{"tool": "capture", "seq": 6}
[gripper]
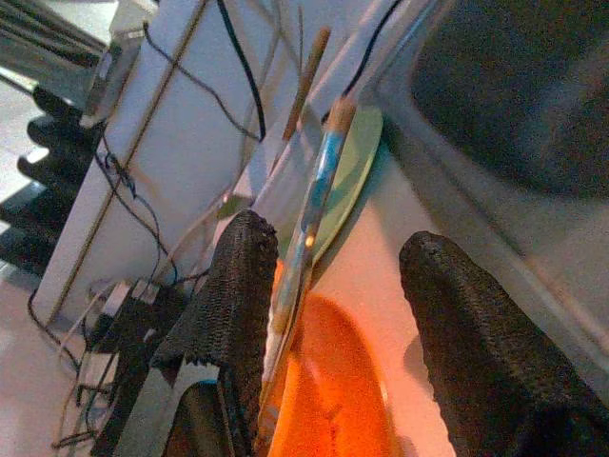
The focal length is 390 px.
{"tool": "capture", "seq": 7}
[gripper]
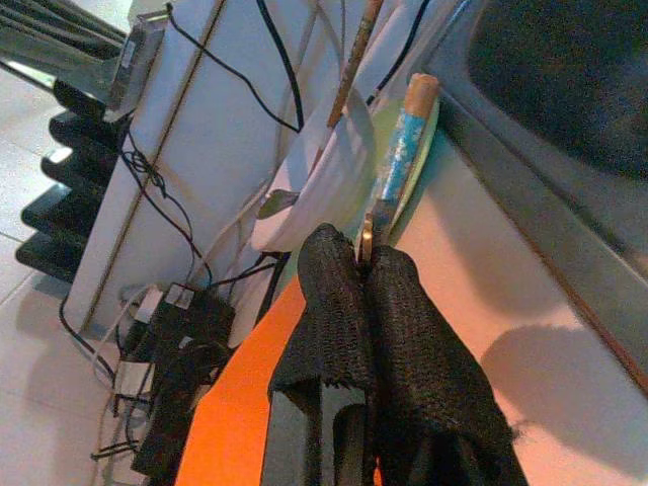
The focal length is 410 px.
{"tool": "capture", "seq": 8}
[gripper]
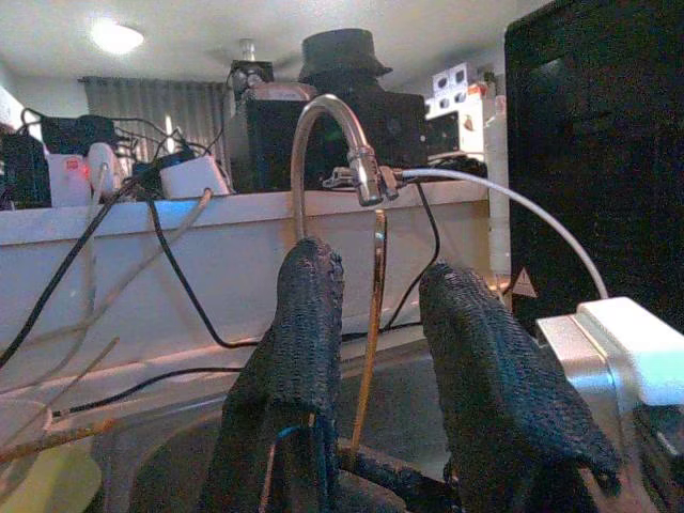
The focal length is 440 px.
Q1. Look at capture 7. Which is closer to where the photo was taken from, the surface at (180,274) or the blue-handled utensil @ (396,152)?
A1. blue-handled utensil @ (396,152)

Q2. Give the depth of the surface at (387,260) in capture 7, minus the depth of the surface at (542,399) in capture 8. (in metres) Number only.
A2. 0.028

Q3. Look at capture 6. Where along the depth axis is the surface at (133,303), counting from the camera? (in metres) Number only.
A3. 0.556

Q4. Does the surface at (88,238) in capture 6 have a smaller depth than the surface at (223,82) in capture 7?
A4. No

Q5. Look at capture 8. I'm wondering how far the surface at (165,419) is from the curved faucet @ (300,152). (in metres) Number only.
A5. 0.330

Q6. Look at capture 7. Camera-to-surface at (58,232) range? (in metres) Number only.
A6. 0.602

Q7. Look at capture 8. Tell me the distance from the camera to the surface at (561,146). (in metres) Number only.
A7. 0.533

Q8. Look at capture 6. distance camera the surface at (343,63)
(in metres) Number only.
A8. 0.450

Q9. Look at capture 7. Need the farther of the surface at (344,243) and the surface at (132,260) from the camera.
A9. surface at (132,260)

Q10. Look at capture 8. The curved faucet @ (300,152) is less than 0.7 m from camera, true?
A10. Yes

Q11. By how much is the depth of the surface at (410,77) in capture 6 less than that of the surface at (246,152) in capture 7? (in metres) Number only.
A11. 0.158

